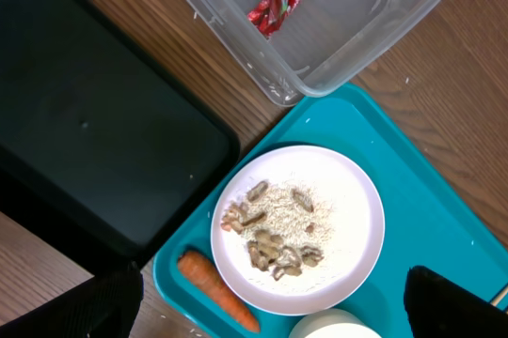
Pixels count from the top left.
The breadth of the white bowl seen at 306,163 is about one hundred eighty-five millimetres.
The distance from the white bowl seen at 306,163 to the teal tray seen at 437,238 is one hundred ninety-two millimetres.
The white bowl seen at 306,163 sits three hundred twenty-six millimetres from the camera.
